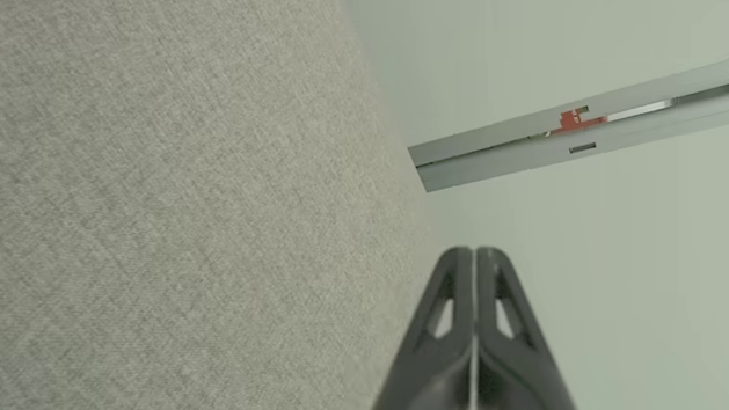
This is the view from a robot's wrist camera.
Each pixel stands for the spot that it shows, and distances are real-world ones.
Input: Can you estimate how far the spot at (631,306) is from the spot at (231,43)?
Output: Just about 76.8 cm.
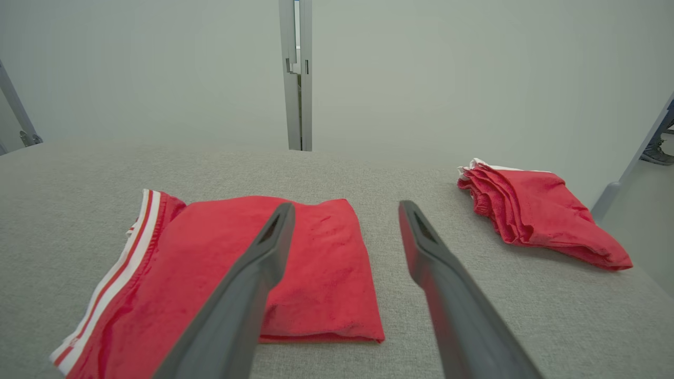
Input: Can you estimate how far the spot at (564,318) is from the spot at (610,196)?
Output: Just about 87.5 cm.
